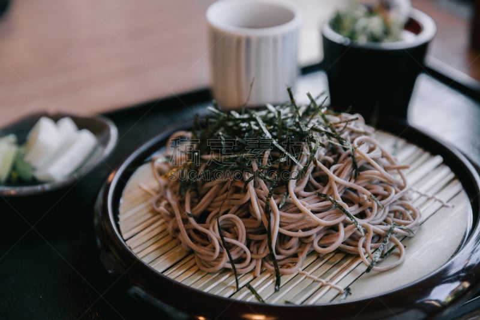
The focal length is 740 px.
the cup rim at pixel (389, 45) major axis length:
3 inches.
the black bowl at pixel (377, 69) width, estimated:
3 inches.
the black bowl at pixel (377, 69) ↔ the bamboo mat at pixel (327, 266) distance:
7 inches.
the white pickled radish slice at pixel (69, 156) length estimate:
2 inches.
approx. length of the bamboo mat:
8 inches.
